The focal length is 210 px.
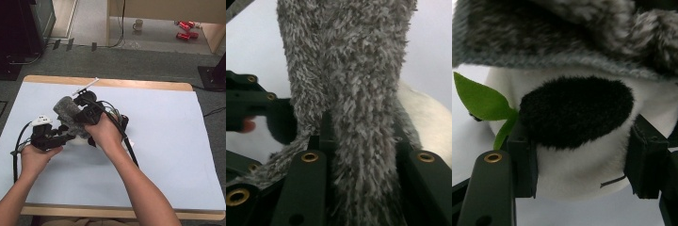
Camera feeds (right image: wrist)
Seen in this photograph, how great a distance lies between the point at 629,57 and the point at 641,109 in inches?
0.98

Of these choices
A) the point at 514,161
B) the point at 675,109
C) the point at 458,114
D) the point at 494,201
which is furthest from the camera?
the point at 458,114

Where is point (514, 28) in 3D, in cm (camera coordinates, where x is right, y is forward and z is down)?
(-1.5, 6.2, -2.6)

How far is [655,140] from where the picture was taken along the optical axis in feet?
0.240

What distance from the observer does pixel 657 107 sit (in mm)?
91

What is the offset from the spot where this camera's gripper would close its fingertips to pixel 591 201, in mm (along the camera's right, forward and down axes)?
(15, 54, 65)

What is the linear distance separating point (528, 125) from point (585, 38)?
0.040 meters

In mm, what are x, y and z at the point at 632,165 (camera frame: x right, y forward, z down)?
(27, 84, 21)

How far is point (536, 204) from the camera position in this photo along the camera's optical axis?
0.497ft

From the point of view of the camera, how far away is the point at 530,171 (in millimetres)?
77

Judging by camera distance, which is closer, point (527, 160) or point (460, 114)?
point (527, 160)

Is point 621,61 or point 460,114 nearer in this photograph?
point 621,61

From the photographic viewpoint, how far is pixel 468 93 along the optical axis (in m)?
0.094

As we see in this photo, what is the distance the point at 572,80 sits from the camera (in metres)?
0.093

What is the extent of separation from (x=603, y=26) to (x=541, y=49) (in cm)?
2.2

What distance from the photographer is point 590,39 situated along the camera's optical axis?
73 mm

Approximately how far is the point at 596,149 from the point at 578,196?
0.027 meters

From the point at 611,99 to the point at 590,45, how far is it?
2.7 centimetres

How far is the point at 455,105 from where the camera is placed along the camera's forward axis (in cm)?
17.7

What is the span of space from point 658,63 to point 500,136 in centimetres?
7.9

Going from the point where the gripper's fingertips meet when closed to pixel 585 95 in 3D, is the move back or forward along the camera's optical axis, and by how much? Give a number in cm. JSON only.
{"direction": "back", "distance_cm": 2.0}

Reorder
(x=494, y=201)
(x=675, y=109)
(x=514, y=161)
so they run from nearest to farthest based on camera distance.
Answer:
(x=494, y=201) < (x=514, y=161) < (x=675, y=109)

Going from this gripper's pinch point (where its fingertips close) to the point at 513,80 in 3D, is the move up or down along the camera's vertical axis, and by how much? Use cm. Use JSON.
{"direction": "up", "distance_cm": 2.2}

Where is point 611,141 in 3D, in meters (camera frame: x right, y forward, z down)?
(0.019, 0.085, 0.012)

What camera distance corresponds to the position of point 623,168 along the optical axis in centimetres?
9.2

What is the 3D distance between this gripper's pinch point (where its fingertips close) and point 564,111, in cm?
3.1

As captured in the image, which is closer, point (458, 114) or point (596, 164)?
point (596, 164)
